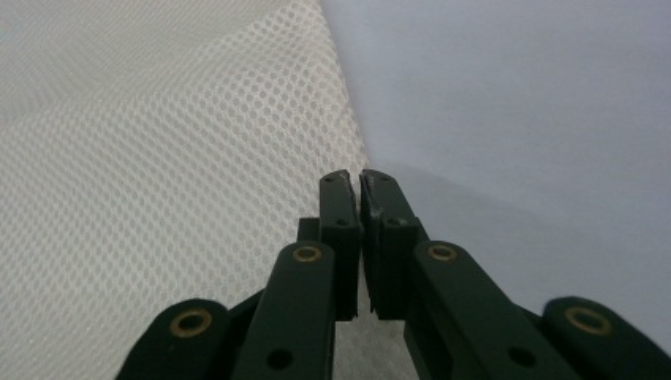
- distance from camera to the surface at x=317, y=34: 16.2 cm.
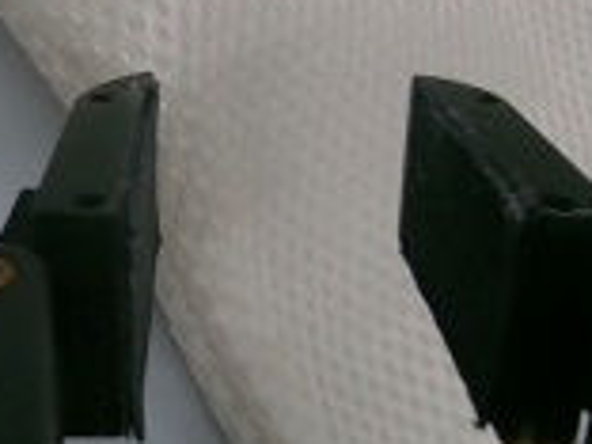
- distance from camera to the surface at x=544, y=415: 8.5 cm.
